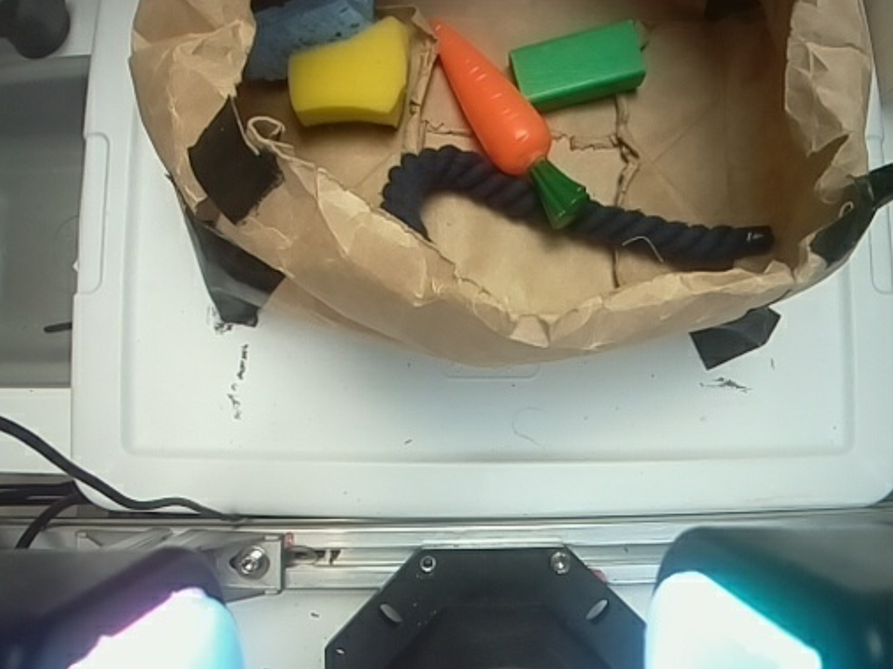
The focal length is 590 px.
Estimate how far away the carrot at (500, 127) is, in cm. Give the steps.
True span ≈ 2.9 cm
Edge pixels: (480, 146), (528, 102)
Span in pixels = √((528 − 480)² + (146 − 102)²) = 65 px
Distance = focal length × true span / span in pixels = 590 × 2.9 / 65 = 26.3 cm
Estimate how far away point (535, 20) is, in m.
0.285
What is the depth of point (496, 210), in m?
0.284
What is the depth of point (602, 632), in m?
0.249
